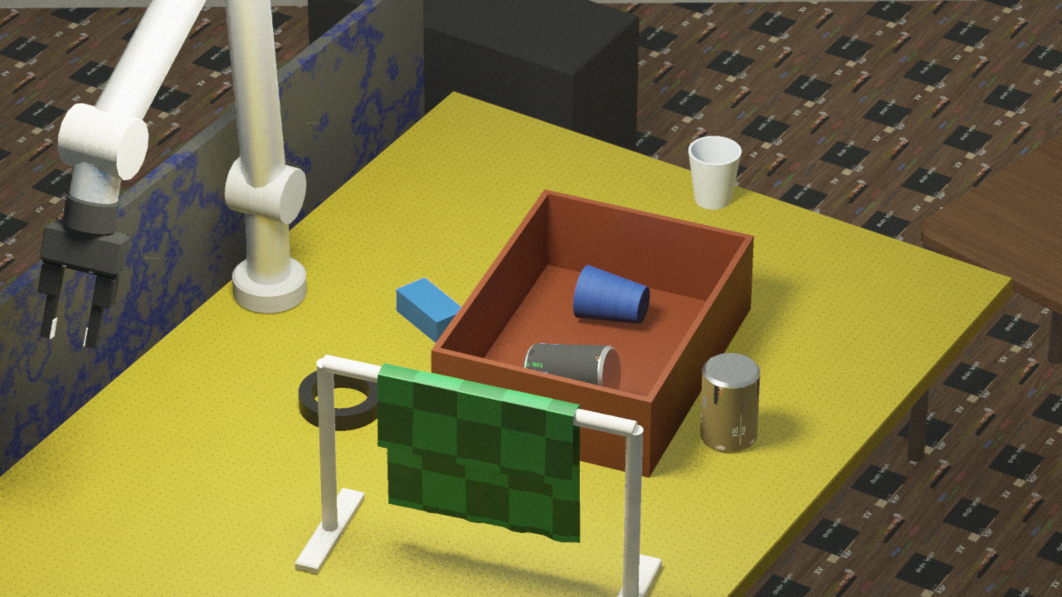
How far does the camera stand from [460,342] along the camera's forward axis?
202.78 inches

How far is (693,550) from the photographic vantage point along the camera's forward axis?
4933mm

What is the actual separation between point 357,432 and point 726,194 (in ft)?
2.366

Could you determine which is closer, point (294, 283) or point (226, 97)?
point (294, 283)

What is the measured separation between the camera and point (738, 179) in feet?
23.830

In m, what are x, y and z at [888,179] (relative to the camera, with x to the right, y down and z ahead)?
(0.655, -0.218, 7.266)

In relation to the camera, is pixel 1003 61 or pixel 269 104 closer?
pixel 269 104

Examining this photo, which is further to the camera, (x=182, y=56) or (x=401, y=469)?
(x=182, y=56)

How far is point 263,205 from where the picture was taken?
5.245 m

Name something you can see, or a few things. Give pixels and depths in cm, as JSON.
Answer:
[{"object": "cup", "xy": [610, 298], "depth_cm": 527.6}]

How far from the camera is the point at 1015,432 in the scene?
21.793 ft

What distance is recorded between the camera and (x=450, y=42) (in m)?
6.830

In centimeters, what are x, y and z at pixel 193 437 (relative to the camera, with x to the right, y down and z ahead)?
(-43.5, 17.9, 511.7)

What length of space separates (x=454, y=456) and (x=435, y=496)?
0.345 feet

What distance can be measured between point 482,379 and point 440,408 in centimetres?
30.8

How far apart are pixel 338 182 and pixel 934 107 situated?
2.053m

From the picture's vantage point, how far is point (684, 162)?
730.7cm

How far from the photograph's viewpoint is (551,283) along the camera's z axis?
17.704 feet
